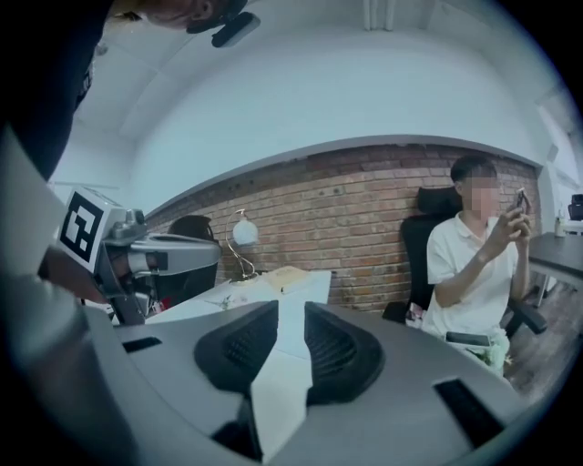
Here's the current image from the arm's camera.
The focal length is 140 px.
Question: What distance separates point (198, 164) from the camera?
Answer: Maybe 852 mm.

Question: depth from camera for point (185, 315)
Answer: Depth: 394 mm.

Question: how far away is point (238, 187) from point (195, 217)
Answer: That's roughly 384 mm.

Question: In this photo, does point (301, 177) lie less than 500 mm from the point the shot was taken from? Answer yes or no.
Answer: no

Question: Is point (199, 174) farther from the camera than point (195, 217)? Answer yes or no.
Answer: yes

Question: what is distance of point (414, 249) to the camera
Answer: Its depth is about 558 mm.

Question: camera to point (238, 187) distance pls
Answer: It's about 914 mm away.

